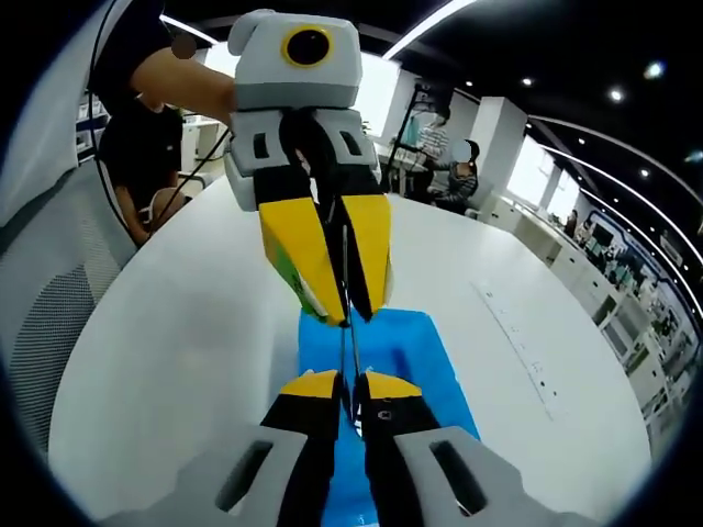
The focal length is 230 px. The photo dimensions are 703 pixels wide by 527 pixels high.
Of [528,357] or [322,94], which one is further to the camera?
[528,357]

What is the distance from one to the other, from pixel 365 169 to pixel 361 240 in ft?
0.133

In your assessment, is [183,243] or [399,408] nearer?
[399,408]

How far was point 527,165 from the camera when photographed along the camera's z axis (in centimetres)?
364.3

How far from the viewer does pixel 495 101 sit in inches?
107.06

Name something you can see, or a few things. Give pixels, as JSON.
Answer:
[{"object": "tweezers", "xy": [354, 345]}]

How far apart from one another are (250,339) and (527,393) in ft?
1.125

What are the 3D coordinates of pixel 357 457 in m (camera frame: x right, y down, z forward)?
(0.003, 0.143, 0.132)

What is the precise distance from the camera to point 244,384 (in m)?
0.160

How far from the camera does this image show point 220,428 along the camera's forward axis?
0.398 ft

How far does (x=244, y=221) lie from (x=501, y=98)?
455.6cm

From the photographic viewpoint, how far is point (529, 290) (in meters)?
0.463

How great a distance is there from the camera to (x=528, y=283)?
491mm

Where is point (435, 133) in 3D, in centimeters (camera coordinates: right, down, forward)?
(72.9, -119.0, 170.7)

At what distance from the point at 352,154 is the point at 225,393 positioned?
194 mm

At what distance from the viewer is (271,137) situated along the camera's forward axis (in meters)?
0.098

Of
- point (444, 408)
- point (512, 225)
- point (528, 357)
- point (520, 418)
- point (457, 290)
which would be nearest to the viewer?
point (444, 408)

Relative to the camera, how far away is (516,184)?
3.870 meters
